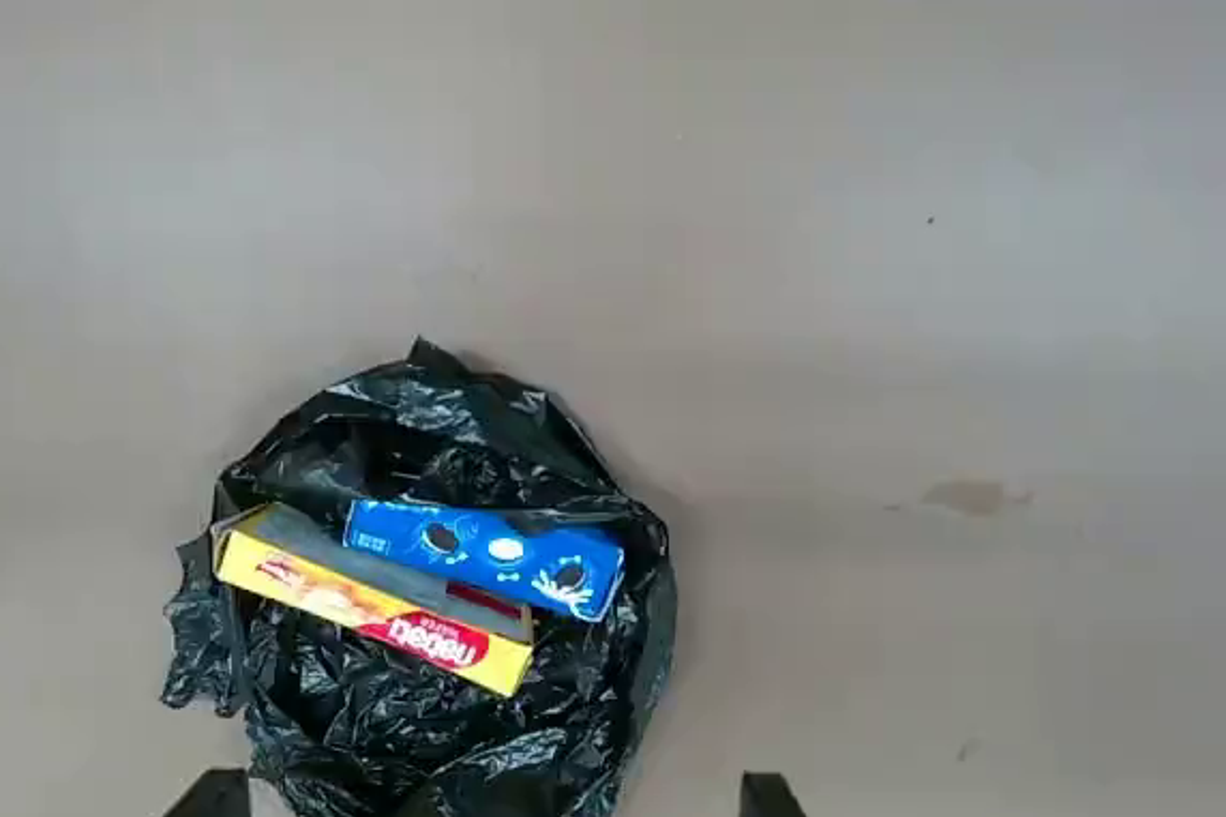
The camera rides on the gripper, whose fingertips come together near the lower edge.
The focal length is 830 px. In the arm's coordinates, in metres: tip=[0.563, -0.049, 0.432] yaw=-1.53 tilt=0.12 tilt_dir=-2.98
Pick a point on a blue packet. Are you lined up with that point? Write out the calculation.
Blue packet: at (562, 569)
Where the gripper would land: (530, 456)
Offset right in the picture ≈ 0.019 m
Offset up in the picture ≈ -0.077 m
Picture right, in the arm's axes = (cos(yaw), sin(yaw)) = (cos(-1.53), sin(-1.53)) = (0.041, -0.999)
Picture up, in the arm's axes = (-sin(yaw), cos(yaw)) = (0.999, 0.041)
Move = offset right · picture right + offset up · picture up = 0.019 · (0.041, -0.999) + (-0.077) · (0.999, 0.041) = (-0.076, -0.022) m
Goal = tip + move = (0.563, -0.049) + (-0.076, -0.022) = (0.487, -0.071) m
Length of the move = √((-0.076)² + (-0.022)²) = 0.079 m
Lined up (within 0.02 m)? 0.079 ≥ 0.02, so no
